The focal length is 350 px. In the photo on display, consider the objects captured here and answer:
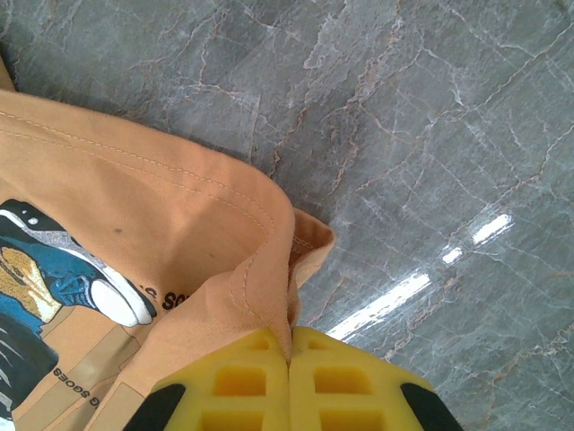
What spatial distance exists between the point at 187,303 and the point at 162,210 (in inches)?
1.59

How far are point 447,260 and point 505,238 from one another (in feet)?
0.078

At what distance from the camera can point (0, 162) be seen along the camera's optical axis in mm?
141

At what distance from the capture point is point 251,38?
131 millimetres

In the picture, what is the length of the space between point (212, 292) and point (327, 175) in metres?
0.064

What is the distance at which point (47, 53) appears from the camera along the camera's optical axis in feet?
0.459

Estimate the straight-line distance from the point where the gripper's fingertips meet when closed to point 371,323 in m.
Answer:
0.073

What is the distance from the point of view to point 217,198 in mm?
143

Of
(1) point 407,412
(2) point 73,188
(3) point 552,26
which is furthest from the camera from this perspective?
(2) point 73,188

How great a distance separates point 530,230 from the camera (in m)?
0.139

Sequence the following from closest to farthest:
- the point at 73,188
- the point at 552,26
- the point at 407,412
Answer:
the point at 407,412 < the point at 552,26 < the point at 73,188

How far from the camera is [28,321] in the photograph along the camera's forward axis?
17.1 centimetres

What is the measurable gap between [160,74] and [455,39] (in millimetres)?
112

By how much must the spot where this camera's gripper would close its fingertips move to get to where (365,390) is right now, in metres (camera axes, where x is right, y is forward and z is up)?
(0.014, -0.025, 0.000)

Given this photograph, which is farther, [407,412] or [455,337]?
[455,337]

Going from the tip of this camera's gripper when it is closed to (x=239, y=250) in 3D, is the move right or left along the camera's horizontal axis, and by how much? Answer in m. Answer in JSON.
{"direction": "left", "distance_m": 0.022}

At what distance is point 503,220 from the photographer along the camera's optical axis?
139mm

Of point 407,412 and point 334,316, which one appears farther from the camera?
point 334,316

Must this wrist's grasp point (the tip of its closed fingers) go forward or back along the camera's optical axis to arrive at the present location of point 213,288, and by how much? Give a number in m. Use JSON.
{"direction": "forward", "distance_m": 0.038}

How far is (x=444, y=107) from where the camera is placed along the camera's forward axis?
0.130 meters

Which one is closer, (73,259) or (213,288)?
(213,288)

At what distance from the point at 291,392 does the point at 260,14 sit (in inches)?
4.93

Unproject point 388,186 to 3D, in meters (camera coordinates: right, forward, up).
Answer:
(0.039, 0.140, 0.010)

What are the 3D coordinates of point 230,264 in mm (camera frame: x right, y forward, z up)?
(-25, 147, -22)

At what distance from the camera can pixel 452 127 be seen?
0.433 feet

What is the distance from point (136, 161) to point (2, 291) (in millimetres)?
98

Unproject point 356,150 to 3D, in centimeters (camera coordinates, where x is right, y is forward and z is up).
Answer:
(2.6, 13.8, 2.4)
